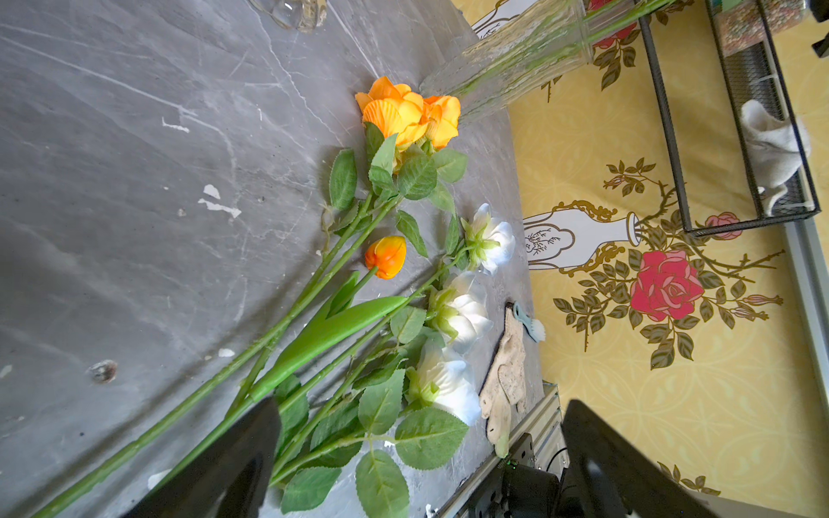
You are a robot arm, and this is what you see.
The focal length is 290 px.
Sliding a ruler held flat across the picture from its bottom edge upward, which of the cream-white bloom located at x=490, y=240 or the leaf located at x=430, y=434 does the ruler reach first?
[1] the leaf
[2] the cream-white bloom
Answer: 1
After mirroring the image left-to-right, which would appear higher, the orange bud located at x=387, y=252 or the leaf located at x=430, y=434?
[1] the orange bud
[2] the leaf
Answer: 1
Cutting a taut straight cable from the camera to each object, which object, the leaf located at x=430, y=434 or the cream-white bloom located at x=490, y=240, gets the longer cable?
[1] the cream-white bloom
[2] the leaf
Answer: 1
